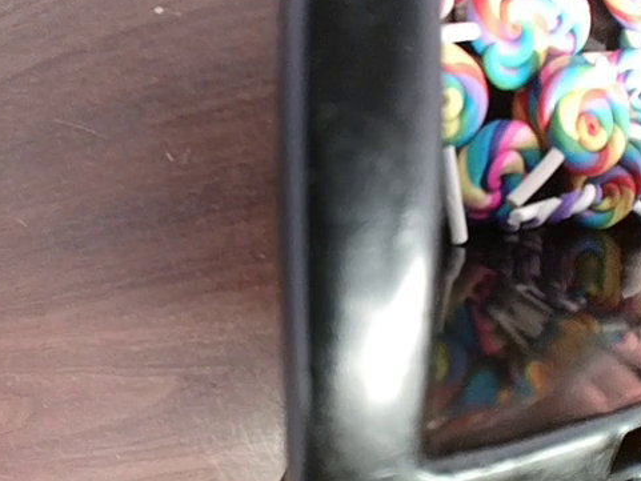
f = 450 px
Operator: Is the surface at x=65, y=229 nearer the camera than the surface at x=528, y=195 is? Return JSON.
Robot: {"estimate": false}
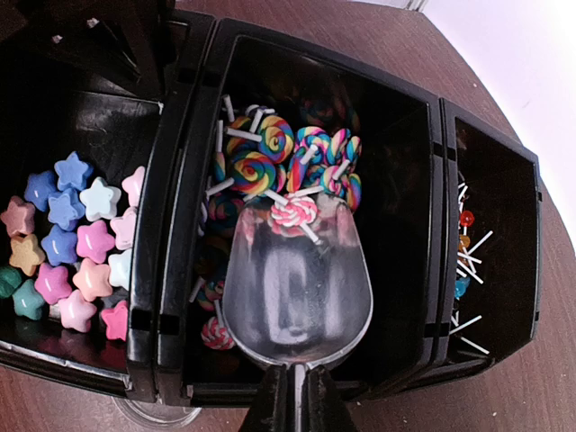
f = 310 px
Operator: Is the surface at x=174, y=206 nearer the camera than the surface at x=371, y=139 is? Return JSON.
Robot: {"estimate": true}
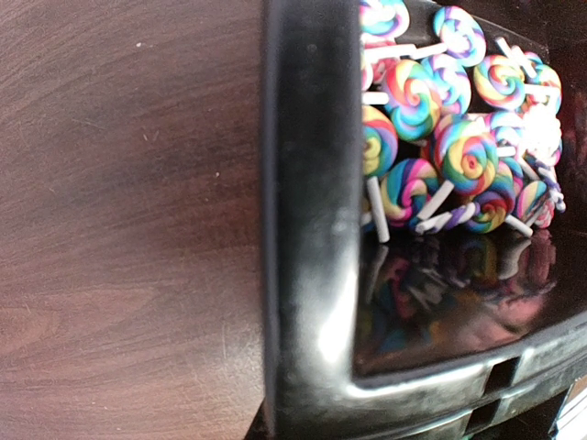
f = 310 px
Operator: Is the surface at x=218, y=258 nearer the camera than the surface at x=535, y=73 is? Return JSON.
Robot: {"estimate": false}
